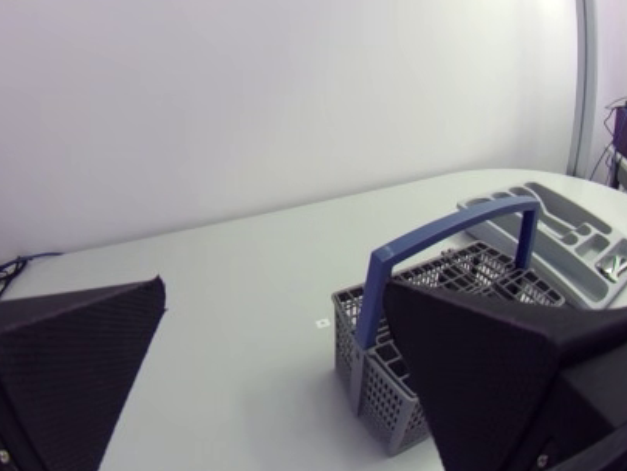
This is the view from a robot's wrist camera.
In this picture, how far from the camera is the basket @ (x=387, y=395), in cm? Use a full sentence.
In camera coordinates, the basket @ (x=387, y=395) has a depth of 27.4 cm.
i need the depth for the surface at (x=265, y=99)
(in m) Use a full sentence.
The distance from the camera to the surface at (x=265, y=99) is 0.688 m.
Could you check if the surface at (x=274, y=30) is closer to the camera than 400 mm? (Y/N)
N.
